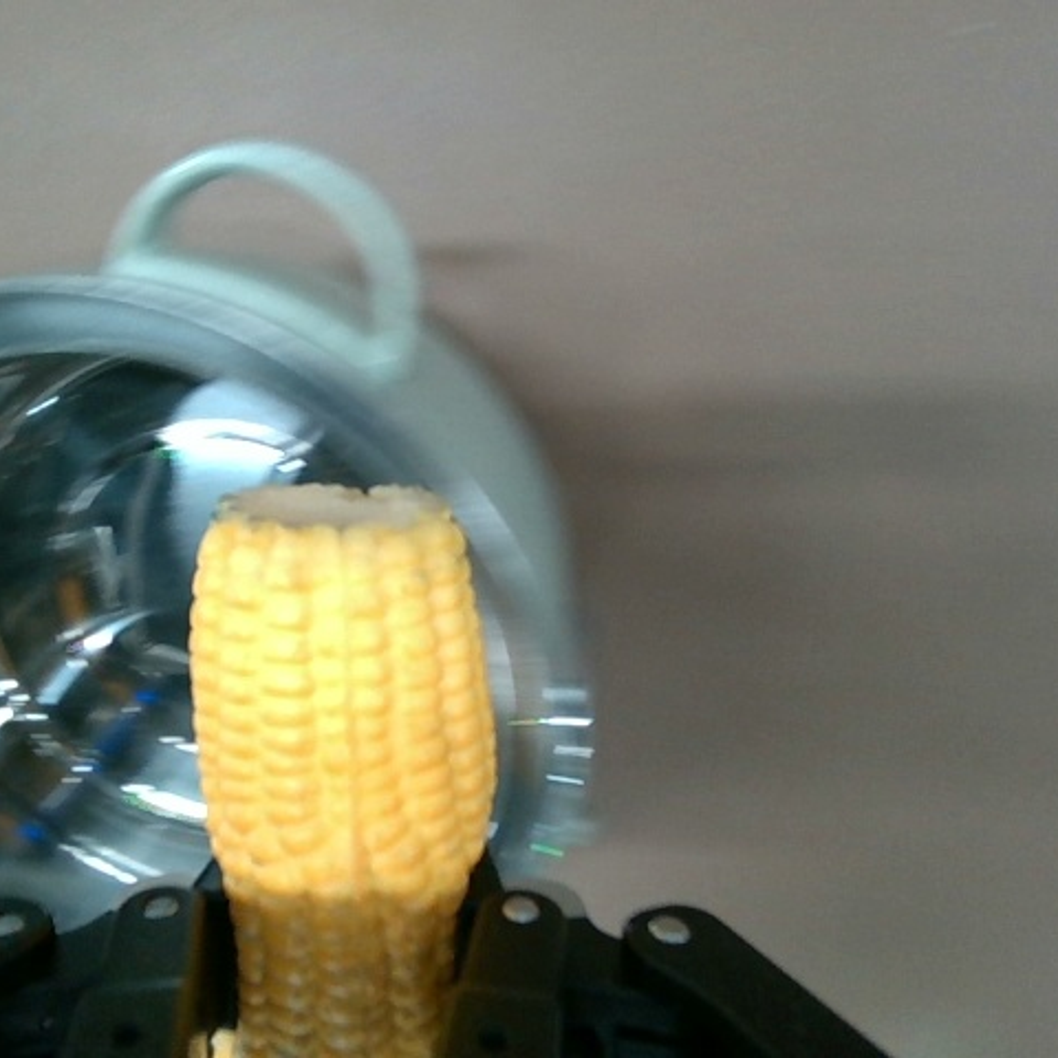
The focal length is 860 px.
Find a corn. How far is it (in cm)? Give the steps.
Pixel: (342, 710)
Opposite edges: (202, 783), (495, 761)
Size in pixels = √((495 - 202)² + (783 - 761)²) = 294 px
Physical size ≈ 4.3 cm
Depth = focal length · physical size / size in pixels = 860 · 4.3 / 294 = 12.6 cm
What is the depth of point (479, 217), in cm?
29.7
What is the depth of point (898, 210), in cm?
28.3
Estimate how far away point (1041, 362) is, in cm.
29.4
